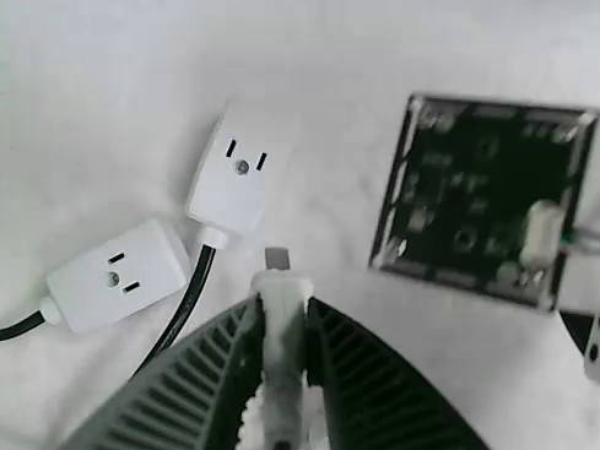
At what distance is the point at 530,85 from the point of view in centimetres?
21.1

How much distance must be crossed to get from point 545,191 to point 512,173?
1.5 cm

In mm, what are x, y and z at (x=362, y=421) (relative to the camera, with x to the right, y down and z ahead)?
(10, 32, 93)

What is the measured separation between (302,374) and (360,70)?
4.91 inches

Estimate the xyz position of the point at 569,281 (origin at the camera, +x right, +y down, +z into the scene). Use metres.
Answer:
(0.106, 0.022, 0.223)

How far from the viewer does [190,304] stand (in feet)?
0.67

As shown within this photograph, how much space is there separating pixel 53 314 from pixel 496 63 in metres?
0.19

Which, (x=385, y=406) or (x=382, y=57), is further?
(x=382, y=57)

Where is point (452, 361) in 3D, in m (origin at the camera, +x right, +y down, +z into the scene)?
(0.061, 0.054, 0.226)

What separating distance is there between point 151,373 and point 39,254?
13.8 cm

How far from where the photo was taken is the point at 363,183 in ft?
0.70

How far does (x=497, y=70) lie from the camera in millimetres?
210

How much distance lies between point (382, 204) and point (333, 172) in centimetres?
2.3

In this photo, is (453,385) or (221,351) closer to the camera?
(221,351)

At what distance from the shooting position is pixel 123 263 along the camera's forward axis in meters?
0.20

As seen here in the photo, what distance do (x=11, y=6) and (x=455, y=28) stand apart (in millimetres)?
166

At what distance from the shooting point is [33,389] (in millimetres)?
222

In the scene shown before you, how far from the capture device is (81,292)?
20.0 cm

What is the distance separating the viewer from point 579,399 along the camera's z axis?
0.23 m

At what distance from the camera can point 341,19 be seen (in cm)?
20.7

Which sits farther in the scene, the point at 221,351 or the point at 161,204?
the point at 161,204
